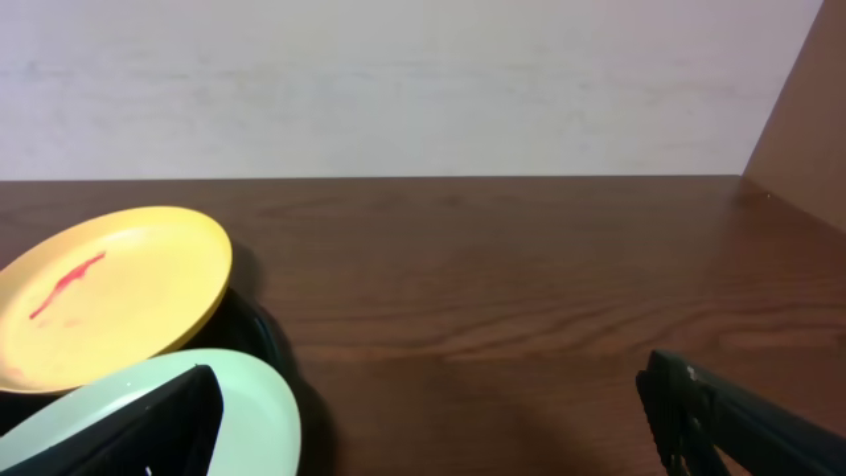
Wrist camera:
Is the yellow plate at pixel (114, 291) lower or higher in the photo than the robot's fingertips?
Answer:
higher
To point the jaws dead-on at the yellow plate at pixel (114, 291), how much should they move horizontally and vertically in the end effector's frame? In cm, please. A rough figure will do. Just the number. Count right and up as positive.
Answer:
[-25, -11]
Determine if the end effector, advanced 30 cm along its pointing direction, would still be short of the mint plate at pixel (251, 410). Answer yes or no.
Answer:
no
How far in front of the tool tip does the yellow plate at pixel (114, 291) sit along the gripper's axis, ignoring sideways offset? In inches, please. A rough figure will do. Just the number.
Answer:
9
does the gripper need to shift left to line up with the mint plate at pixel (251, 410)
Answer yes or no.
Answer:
yes
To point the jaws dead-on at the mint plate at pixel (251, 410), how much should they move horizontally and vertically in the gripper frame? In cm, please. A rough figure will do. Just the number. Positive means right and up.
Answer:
[-10, -13]
